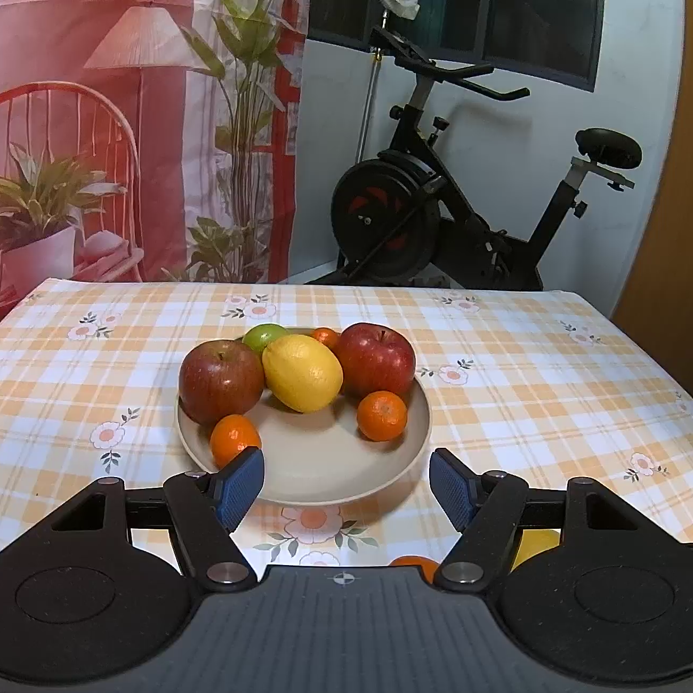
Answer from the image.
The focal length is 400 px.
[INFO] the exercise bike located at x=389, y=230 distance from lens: 53.9 in
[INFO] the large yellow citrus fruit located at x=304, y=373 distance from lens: 11.3 in
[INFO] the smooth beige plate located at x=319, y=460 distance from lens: 11.1 in
